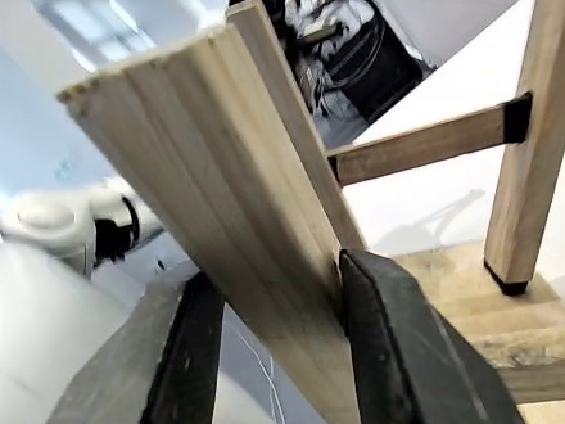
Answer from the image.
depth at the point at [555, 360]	3.7 inches.
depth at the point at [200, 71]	2.5 inches.
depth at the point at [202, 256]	3.1 inches.
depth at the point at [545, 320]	9.0 inches.
